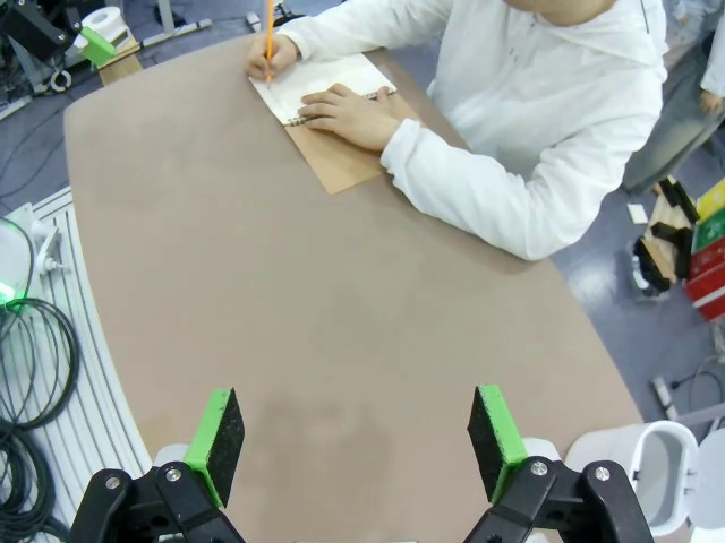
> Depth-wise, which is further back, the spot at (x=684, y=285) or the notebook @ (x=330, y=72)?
The spot at (x=684, y=285)
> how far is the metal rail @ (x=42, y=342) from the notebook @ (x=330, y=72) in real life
Approximately 67.8 cm
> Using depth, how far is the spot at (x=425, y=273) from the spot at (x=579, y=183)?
Approximately 23.8 cm
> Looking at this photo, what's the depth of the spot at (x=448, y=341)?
Approximately 49.9 cm
